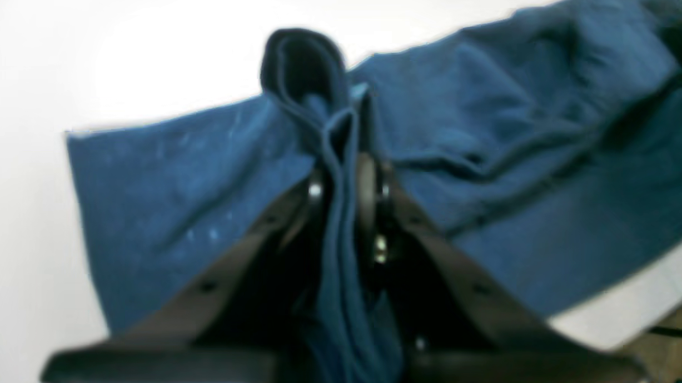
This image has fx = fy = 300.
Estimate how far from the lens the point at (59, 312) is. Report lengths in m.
Depth: 0.153 metres.
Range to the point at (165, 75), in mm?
179 millimetres or so.
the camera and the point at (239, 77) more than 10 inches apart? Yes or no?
no
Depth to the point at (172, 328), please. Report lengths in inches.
It's roughly 2.0 inches from the lens.
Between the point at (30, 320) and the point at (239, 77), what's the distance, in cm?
I'd say 16.8 centimetres.
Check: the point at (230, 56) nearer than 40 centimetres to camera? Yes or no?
yes
